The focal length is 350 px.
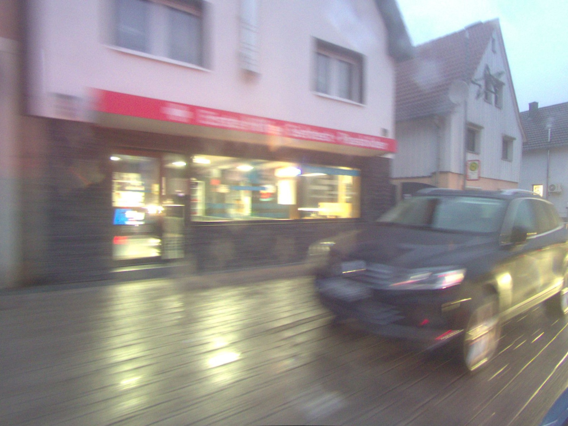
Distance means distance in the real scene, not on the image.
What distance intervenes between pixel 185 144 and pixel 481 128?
44.6ft

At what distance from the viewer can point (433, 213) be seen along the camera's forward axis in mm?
5499

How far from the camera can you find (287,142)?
776 cm

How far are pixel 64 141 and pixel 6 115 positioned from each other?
31.1 inches

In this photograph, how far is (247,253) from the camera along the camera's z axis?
7.55 meters

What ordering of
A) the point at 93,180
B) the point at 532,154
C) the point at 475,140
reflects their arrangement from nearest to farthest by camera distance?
the point at 93,180
the point at 475,140
the point at 532,154

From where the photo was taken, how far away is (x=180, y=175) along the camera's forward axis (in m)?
7.25

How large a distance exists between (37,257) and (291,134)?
15.7ft

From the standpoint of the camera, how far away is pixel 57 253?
5.86 metres

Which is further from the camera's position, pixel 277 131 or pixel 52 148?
pixel 277 131

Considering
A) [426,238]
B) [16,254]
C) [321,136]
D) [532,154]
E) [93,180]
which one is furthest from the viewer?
[532,154]

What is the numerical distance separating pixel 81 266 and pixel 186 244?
5.82 ft

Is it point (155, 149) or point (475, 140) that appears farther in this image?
point (475, 140)

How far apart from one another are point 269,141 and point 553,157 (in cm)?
2979

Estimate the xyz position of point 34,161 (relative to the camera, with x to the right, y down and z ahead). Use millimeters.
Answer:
(-3927, -779, 5718)

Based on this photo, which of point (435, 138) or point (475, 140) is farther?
point (475, 140)

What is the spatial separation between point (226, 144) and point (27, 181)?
3.39 m

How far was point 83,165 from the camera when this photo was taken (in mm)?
6004

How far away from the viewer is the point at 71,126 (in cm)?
591

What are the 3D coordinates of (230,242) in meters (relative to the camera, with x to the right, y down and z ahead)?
(-1.09, 0.58, 7.30)

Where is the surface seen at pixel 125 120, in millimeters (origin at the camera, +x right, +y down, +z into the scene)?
(-2623, -1465, 5932)

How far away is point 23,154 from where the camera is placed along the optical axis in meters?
5.62

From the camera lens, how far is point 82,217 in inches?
238
